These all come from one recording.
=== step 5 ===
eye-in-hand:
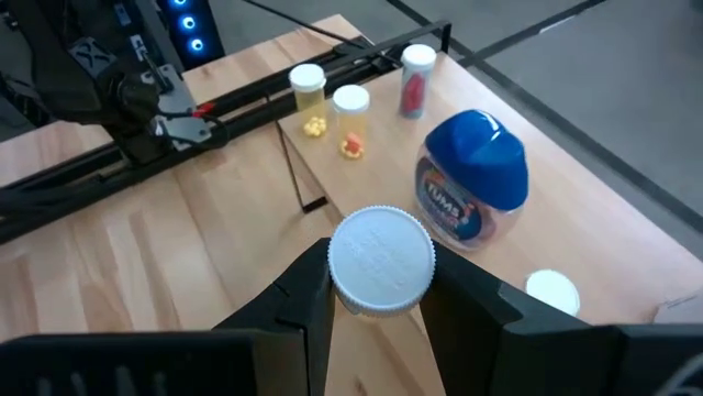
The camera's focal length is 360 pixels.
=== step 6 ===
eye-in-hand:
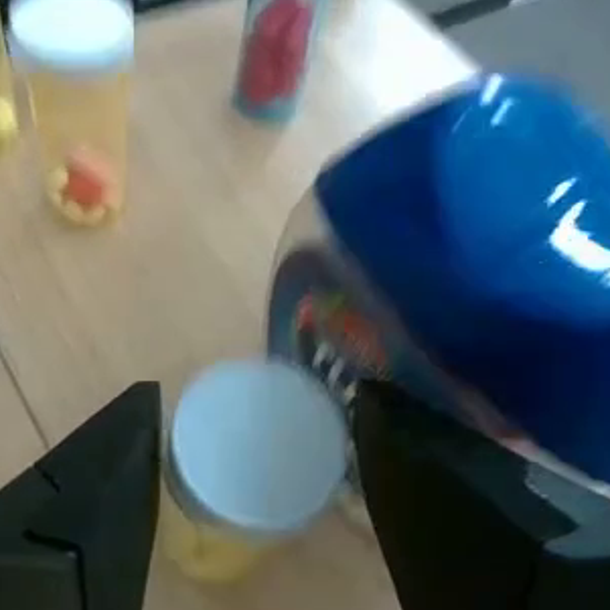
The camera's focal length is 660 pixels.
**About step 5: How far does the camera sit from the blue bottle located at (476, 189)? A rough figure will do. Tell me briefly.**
The blue bottle located at (476, 189) is at a depth of 20 cm.

